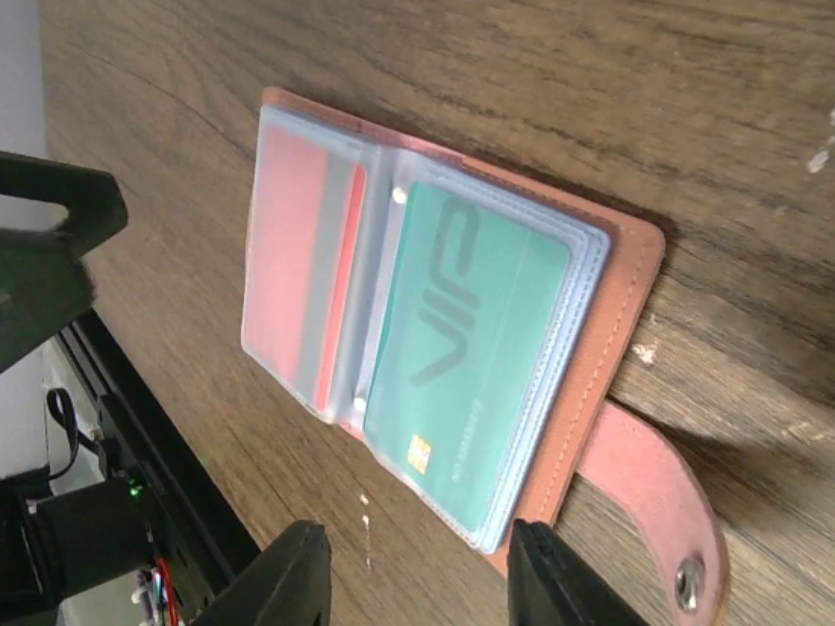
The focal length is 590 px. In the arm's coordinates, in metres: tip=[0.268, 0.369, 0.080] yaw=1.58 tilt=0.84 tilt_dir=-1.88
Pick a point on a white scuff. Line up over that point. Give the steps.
White scuff: at (646, 350)
Where the gripper would land: (618, 452)
Gap right in the image ~ 0.004 m
Gap up in the image ~ 0.025 m
Image right, in the arm's axes = (cos(yaw), sin(yaw)) = (cos(1.58), sin(1.58)) = (-0.009, 1.000)
Image up, in the arm's axes = (-sin(yaw), cos(yaw)) = (-1.000, -0.009)
Move = gap right * image right + gap up * image up = 0.004 * (-0.009, 1.000) + 0.025 * (-1.000, -0.009) = (-0.025, 0.004) m
Goal = tip + move = (0.268, 0.369) + (-0.025, 0.004) = (0.243, 0.373) m
Distance to move = sqrt((-0.025)**2 + 0.004**2) = 0.025 m
Lined up already (within 0.02 m)? 0.025 >= 0.02, so no
